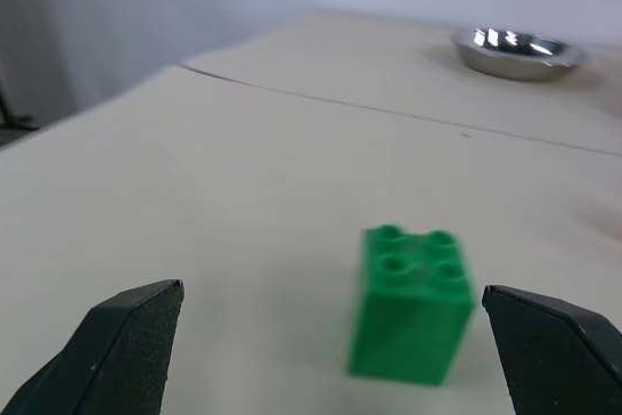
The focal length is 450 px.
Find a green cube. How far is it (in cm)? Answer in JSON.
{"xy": [409, 301], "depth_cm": 12.7}
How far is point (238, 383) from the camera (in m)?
0.136
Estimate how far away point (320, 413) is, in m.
0.132
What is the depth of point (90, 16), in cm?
82.0
